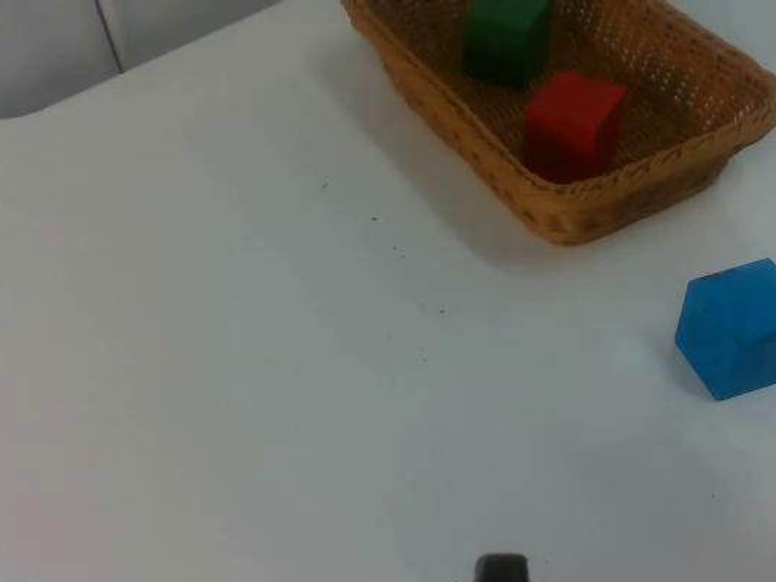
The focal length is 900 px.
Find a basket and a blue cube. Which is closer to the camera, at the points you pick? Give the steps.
Basket: pixel (640, 191), depth ≈ 52.7 cm
Blue cube: pixel (745, 329), depth ≈ 46.3 cm
Comparison: 46.3 < 52.7
Answer: blue cube
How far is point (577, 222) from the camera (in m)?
0.54
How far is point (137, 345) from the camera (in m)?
0.53
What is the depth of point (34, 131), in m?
0.66
